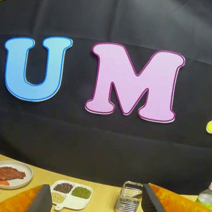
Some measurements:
The camera sees point (172, 101) at a depth of 68.3 cm.
From the lens, point (210, 140) is about 68.5 cm away.
Of point (120, 126) and point (95, 194), the lower depth value goes to point (95, 194).
The camera sees point (98, 4) at a depth of 67.3 cm.
Relative to the camera, point (184, 27) sits at a depth of 64.3 cm.
In the real scene, point (98, 4) and point (184, 27) are separated by 36.9 cm, point to point.
Measured from the camera, point (103, 15) is 67.5 cm away.
